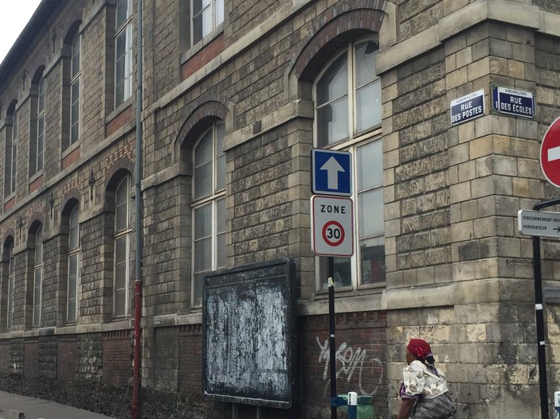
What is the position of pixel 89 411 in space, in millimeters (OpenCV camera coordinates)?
(-4302, 4575, 17160)

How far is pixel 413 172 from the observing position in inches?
344

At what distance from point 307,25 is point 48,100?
559 inches

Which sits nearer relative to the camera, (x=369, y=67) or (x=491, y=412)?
(x=491, y=412)

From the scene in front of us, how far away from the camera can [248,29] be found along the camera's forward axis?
1228 cm

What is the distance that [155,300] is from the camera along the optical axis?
1451 cm

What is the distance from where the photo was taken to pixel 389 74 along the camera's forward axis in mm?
9248

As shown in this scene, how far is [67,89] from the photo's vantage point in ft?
71.6

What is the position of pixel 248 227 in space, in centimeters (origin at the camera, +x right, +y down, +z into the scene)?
(-47, 27, 1166)

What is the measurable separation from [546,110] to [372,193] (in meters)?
2.34

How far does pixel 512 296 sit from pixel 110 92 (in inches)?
515

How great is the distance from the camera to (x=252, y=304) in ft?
35.8

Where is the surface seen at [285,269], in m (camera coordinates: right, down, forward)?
(0.07, 0.79, 10.32)

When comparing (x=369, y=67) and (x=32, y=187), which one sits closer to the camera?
(x=369, y=67)

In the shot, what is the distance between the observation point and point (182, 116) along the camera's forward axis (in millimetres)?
14094

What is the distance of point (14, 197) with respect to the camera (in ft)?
84.5

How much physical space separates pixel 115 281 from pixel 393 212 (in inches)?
392

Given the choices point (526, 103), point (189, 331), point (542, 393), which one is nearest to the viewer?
point (542, 393)

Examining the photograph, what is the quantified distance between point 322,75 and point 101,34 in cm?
966

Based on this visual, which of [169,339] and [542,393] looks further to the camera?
[169,339]

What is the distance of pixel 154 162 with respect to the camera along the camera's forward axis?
15.0 m

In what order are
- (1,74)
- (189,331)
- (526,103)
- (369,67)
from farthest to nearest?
1. (1,74)
2. (189,331)
3. (369,67)
4. (526,103)

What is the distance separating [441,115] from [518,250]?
5.51 ft
